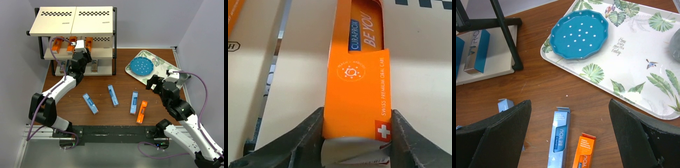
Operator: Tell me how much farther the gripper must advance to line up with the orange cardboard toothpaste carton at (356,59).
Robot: Approx. 27 mm
